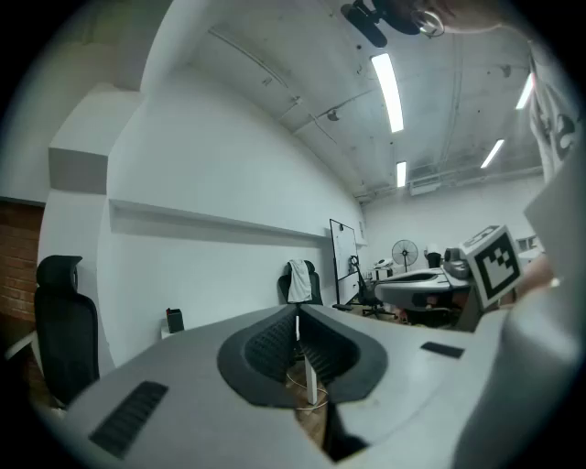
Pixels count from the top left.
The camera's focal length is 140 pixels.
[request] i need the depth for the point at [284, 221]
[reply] 144.4cm
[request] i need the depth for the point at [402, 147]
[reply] 227.7cm
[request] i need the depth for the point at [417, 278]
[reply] 17.2cm
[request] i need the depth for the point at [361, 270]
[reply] 363.3cm
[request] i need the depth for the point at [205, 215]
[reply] 86.2cm
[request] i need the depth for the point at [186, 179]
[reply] 74.8cm
